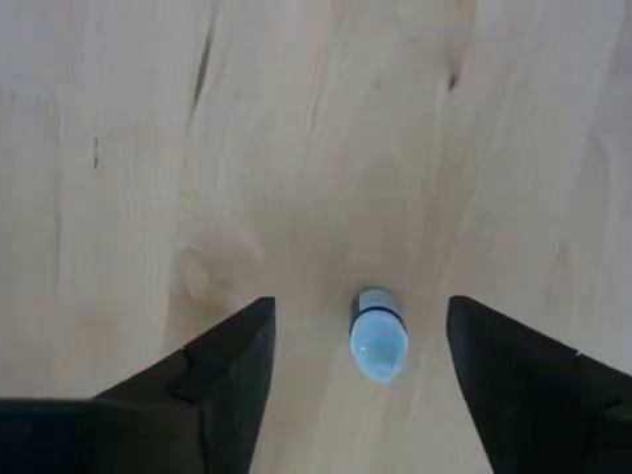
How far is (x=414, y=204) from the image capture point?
0.16 m

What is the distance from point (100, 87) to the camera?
15.6 cm

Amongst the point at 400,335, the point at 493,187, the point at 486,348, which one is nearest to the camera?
the point at 486,348

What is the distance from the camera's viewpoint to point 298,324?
6.52 inches

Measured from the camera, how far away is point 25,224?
16.6 cm

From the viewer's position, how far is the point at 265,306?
0.10m

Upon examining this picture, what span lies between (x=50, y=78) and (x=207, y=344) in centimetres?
13.7

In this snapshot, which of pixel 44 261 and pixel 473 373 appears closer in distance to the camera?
pixel 473 373

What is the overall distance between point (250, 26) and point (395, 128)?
0.06m

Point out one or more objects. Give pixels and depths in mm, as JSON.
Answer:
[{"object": "tiny food coloring vial", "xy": [377, 335], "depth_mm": 128}]

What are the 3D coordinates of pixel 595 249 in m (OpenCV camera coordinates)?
(0.102, 0.005, 0.155)

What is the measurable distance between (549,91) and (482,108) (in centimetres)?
2.3

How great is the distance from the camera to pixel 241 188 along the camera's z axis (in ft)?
0.52

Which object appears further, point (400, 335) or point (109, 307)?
point (109, 307)

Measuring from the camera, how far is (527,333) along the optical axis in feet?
0.27

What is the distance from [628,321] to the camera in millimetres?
158

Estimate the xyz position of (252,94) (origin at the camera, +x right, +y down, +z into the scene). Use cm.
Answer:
(-2.3, -5.1, 15.3)
